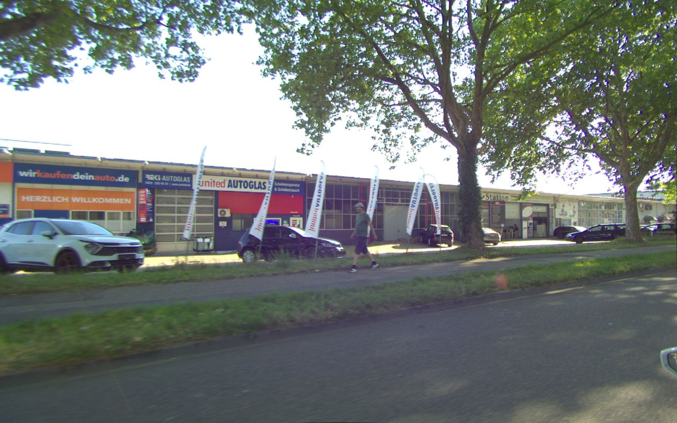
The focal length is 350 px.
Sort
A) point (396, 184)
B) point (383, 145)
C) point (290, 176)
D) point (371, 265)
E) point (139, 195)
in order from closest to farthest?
point (371, 265)
point (383, 145)
point (139, 195)
point (290, 176)
point (396, 184)

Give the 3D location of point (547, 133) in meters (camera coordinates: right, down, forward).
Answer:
(13.75, -5.16, 23.20)

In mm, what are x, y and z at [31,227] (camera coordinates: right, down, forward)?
(-8474, 358, 9495)

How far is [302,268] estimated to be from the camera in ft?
28.6

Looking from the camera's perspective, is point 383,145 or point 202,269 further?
point 383,145

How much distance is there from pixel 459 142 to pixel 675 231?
88.2ft

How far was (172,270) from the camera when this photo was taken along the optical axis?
7.66 m

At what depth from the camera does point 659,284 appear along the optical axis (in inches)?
322

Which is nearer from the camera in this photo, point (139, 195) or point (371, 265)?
point (371, 265)

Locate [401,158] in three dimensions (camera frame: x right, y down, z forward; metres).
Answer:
(3.30, -2.89, 18.80)

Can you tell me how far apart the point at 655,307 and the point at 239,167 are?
22027 millimetres

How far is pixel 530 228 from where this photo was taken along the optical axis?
45.8 meters

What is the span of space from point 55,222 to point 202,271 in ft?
15.2

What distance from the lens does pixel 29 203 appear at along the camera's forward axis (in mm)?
18170

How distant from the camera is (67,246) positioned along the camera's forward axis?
8787mm

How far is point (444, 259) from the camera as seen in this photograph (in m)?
10.7

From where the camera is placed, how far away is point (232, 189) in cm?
2346

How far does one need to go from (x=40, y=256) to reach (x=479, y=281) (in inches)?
433

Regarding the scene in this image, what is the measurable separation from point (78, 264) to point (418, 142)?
1596cm

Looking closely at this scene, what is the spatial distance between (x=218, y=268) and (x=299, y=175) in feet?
59.7

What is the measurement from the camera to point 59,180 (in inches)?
740

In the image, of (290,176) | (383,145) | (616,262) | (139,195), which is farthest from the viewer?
(290,176)

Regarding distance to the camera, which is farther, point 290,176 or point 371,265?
point 290,176
